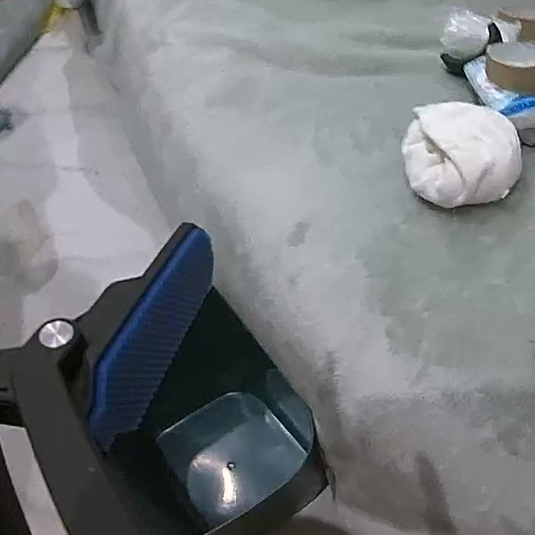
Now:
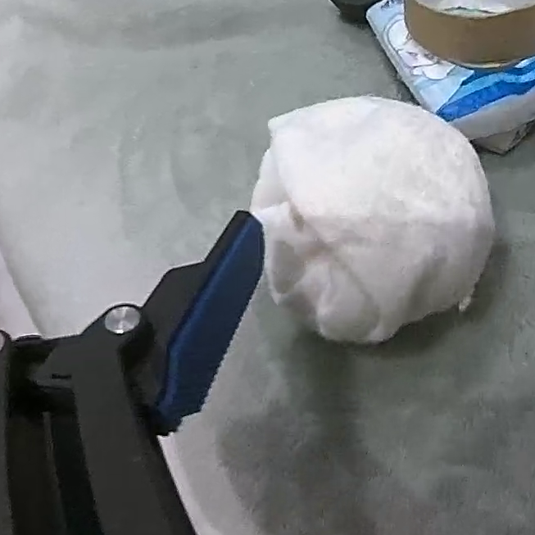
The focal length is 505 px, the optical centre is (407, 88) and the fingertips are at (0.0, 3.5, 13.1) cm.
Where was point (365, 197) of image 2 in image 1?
[463, 133]
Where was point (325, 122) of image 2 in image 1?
[444, 109]
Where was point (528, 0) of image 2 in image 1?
out of view
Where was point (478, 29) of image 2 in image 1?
[522, 74]
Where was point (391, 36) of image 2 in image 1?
[477, 78]
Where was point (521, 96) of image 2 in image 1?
out of view
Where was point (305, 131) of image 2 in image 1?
[434, 112]
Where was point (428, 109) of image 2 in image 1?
[494, 109]
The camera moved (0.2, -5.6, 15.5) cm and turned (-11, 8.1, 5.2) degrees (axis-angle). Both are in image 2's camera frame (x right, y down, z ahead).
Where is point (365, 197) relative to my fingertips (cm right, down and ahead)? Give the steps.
In image 1: (463, 133)
Lens distortion: small
With the camera's turn undone = (463, 133) rotated by (11, -8.1, -5.2) degrees = (391, 34)
Parallax in y = 34 − 197 = -163 px
Pixels from centre = 34 − 88 = -54 px
Depth = (focal length × move down − pixels from centre × move ahead) ÷ parallax = (505 × (-5.6) − (-54) × 15.5) ÷ (-163) = (-2828 − (-837)) ÷ (-163) = -1991 ÷ (-163) = 12.2 cm
Right of the camera = (x − centre x) × depth ÷ focal length = (365 − 407) × 12.2 ÷ 505 = -1.0 cm
Down from the camera = (y − centre y) × depth ÷ focal length = (197 − 88) × 12.2 ÷ 505 = 2.6 cm
From the fingertips = (right, down, depth) − fingertips = (-1.0, 2.6, 12.2) − (0.0, 3.5, 13.1) = (-1.0, -0.9, -0.9) cm
Is that point where the fingertips would close? yes
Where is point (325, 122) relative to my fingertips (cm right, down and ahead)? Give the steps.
In image 1: (444, 109)
Lens distortion: small
With the camera's turn undone = (444, 109) rotated by (11, -8.1, -5.2) degrees = (370, 11)
Parallax in y = 11 − 122 = -111 px
Pixels from centre = 11 − 88 = -77 px
Depth = (focal length × move down − pixels from centre × move ahead) ÷ parallax = (505 × (-5.6) − (-77) × 15.5) ÷ (-111) = (-2828 − (-1193.5)) ÷ (-111) = -1634.5 ÷ (-111) = 14.7 cm
Right of the camera = (x − centre x) × depth ÷ focal length = (325 − 407) × 14.7 ÷ 505 = -2.4 cm
Down from the camera = (y − centre y) × depth ÷ focal length = (122 − 88) × 14.7 ÷ 505 = 1.0 cm
From the fingertips = (right, down, depth) − fingertips = (-2.4, 1.0, 14.7) − (0.0, 3.5, 13.1) = (-2.4, -2.5, 1.6) cm
Is that point where the fingertips would close? no
